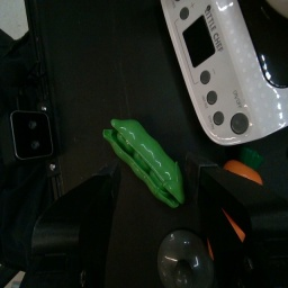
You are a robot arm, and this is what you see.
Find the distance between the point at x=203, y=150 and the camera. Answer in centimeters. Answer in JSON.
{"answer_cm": 17}
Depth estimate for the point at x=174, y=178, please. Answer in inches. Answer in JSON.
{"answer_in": 6}
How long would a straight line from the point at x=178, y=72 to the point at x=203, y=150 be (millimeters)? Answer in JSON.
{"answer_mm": 64}
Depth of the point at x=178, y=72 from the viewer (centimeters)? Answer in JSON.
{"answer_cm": 18}
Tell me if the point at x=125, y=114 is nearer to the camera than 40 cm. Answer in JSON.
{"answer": true}
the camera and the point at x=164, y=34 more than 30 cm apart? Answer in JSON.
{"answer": false}
